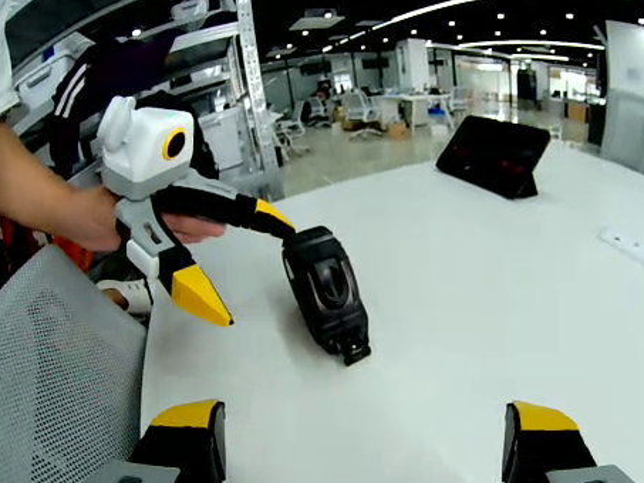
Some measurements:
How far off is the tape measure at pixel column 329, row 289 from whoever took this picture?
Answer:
22 centimetres
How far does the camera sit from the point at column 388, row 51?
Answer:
494 centimetres
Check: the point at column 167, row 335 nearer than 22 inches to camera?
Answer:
Yes
